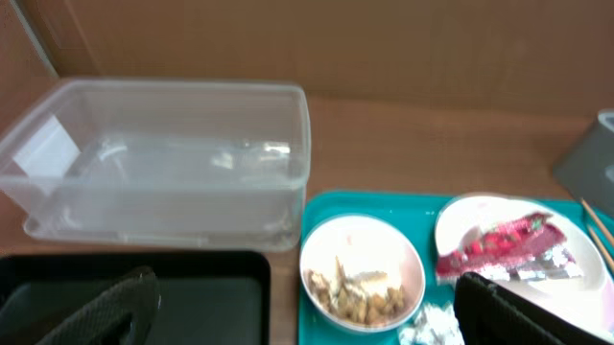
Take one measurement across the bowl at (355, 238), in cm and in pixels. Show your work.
Physical size: about 11.6 cm
Edge pixels: (310, 299), (413, 248)
Size in pixels = sqrt((413 - 310)^2 + (299 - 248)^2) = 115 px
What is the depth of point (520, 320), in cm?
6.8
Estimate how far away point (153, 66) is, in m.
0.602
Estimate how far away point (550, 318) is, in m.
0.065
